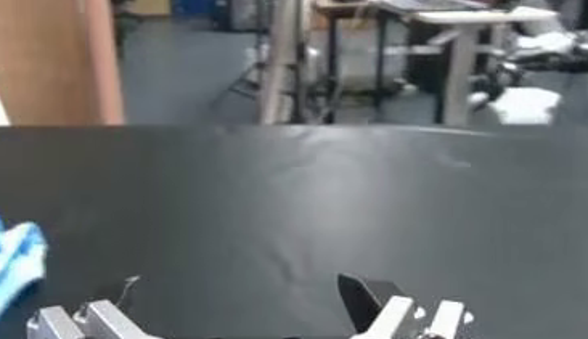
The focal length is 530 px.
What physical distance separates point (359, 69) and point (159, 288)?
3.434 m

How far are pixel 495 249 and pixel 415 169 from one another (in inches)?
5.63

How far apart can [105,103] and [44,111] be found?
0.499 metres

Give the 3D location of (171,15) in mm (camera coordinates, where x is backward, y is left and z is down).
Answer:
(-6191, 1483, -1855)

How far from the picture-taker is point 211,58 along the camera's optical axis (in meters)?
4.736

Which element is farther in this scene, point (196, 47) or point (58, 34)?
point (196, 47)

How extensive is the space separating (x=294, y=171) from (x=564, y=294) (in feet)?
0.814

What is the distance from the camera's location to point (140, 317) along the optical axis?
0.319 meters

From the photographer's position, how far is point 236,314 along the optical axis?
0.329 m

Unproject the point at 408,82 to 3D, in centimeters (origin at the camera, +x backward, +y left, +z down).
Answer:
(-375.5, -76.7, -59.4)

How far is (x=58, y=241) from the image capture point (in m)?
0.391

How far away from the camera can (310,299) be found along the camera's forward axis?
0.345 meters

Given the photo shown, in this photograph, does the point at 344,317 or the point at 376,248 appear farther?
the point at 376,248

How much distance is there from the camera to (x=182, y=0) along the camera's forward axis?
6125 mm

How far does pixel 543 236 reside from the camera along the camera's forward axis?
43.4 cm

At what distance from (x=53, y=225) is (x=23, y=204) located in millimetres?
54

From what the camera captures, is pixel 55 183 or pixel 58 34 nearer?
pixel 55 183

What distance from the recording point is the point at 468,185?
0.514m

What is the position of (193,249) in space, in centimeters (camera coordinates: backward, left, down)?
(-39.1, 7.6, 6.0)

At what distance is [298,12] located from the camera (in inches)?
90.28

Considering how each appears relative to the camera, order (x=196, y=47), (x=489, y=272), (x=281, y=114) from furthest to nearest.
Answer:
(x=196, y=47) → (x=281, y=114) → (x=489, y=272)

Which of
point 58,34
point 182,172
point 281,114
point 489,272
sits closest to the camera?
point 489,272

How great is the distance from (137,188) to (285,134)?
0.203 metres
